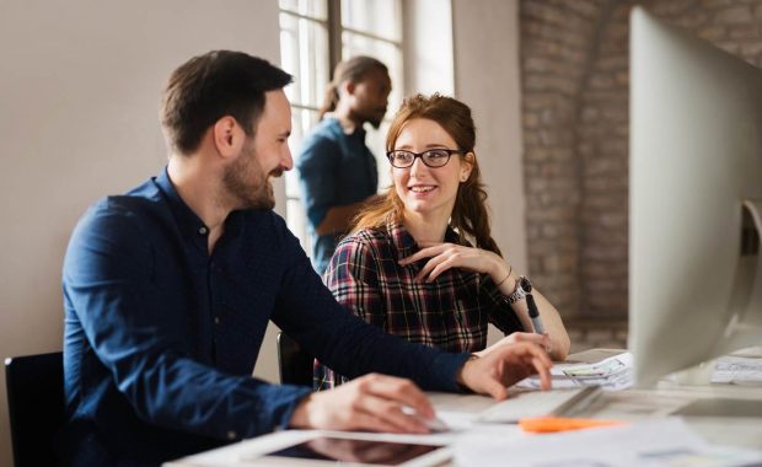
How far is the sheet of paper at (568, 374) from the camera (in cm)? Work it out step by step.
Edges: (517, 388), (632, 368)
True size parallel to the image plane ≈ 20.3 cm
Apparent size = √((632 - 517)² + (388 - 368)²) = 117 px
Focal length ≈ 1080 px
Depth = focal length × true size / apparent size = 1080 × 20.3 / 117 = 187.4 cm
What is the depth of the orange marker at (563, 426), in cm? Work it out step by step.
Edges: (517, 424), (621, 423)
True size parallel to the image plane ≈ 12.6 cm
Apparent size = √((621 - 517)² + (424 - 423)²) = 104 px
Depth = focal length × true size / apparent size = 1080 × 12.6 / 104 = 130.8 cm
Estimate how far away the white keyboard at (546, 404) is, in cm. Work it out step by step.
Edges: (479, 415), (597, 394)
True size parallel to the image plane ≈ 16.9 cm
Apparent size = √((597 - 479)² + (415 - 394)²) = 120 px
Depth = focal length × true size / apparent size = 1080 × 16.9 / 120 = 152.1 cm
